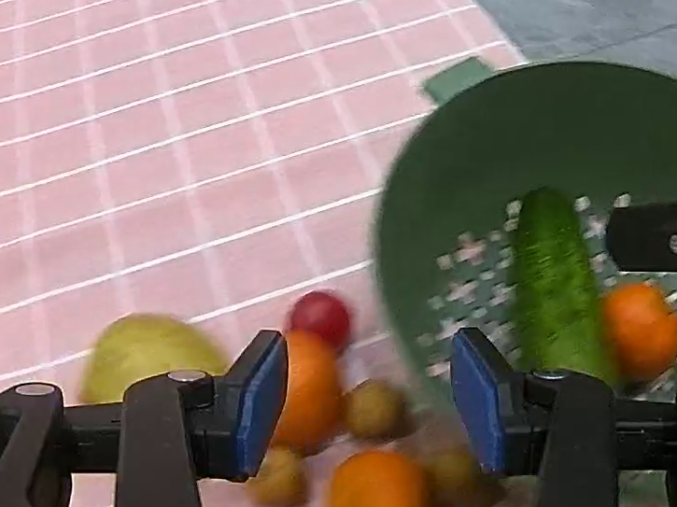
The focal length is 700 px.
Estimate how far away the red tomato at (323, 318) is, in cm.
30.6
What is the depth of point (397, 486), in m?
0.23
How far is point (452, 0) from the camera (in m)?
0.46
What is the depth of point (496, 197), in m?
0.33
